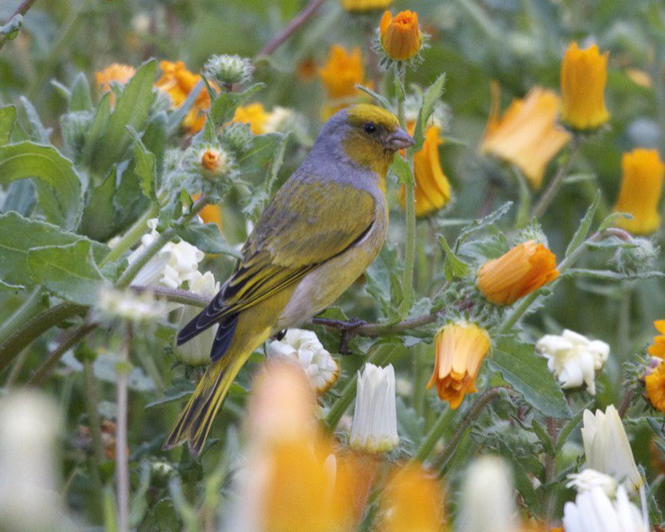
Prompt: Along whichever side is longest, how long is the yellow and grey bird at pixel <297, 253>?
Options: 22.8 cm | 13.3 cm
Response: 13.3 cm

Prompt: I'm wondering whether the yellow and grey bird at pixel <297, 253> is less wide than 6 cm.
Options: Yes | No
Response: Yes

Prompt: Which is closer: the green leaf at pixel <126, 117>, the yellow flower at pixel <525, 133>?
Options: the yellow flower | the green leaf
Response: the green leaf

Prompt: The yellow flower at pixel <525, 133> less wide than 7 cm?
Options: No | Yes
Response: Yes

